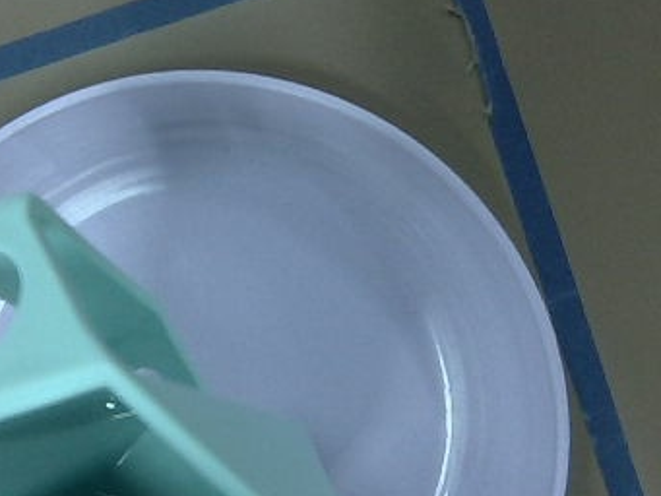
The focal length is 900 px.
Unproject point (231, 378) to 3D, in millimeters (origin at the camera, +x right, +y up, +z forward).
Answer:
(-29, -39, 264)

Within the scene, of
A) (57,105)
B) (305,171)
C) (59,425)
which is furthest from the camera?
(305,171)

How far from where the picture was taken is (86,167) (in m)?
0.25

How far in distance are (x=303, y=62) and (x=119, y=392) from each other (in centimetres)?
15.8

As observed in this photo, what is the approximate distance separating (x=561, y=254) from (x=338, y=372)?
7.4cm

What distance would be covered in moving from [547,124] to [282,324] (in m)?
0.10

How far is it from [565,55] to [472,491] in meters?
0.13

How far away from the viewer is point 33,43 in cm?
26.3

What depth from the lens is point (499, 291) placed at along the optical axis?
0.25 metres

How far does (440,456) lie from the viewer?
0.27m

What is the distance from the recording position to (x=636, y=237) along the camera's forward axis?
0.27m

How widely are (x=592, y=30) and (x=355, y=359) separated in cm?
11.9

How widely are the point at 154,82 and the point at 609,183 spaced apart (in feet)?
0.44

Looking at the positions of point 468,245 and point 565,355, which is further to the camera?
point 565,355

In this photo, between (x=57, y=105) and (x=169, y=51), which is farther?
(x=169, y=51)

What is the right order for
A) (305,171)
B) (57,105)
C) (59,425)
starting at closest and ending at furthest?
(59,425)
(57,105)
(305,171)

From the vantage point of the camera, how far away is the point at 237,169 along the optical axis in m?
0.26

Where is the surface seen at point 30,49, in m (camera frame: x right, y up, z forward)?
(-0.089, 0.059, 0.263)

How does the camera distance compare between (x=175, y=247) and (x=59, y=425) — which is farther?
(x=175, y=247)

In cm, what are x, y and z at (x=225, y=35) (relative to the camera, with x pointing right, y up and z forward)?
(-3.1, 6.3, 26.5)

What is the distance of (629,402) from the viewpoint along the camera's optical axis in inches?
10.75

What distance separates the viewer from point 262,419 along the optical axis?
16.8cm

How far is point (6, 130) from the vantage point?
0.24 m
